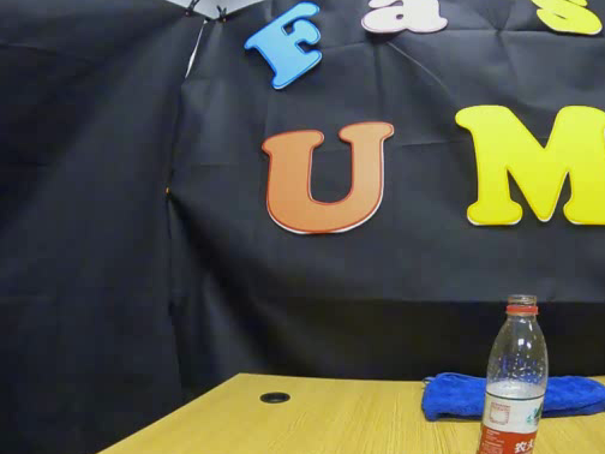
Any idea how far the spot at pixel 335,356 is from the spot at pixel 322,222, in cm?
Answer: 30.8
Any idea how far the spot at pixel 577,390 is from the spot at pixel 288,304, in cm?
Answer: 57.6
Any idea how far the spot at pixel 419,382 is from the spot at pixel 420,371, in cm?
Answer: 3.6
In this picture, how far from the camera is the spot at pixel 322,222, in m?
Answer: 0.786
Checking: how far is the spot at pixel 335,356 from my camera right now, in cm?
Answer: 72.0
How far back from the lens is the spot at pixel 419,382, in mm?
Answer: 617
